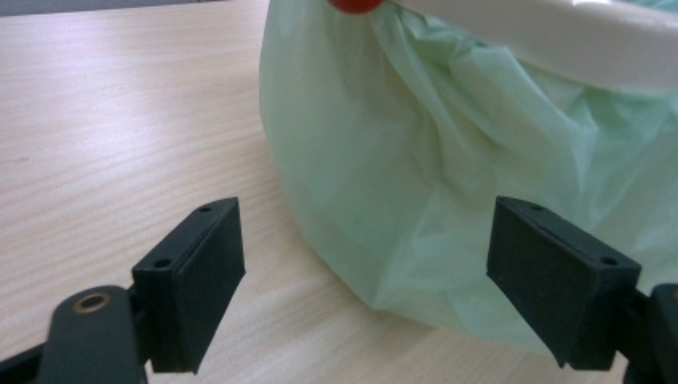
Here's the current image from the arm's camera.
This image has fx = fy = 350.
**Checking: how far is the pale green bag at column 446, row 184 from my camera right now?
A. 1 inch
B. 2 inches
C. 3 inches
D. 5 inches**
D.

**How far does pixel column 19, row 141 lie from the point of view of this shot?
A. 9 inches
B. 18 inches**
A.

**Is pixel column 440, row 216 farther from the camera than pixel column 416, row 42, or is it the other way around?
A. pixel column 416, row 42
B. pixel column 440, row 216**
B.

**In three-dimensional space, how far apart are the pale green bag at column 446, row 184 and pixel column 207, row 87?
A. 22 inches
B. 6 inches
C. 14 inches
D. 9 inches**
D.

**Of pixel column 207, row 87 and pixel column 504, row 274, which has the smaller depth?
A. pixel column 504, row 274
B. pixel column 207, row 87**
A.

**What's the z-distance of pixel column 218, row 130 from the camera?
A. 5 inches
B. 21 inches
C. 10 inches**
C.

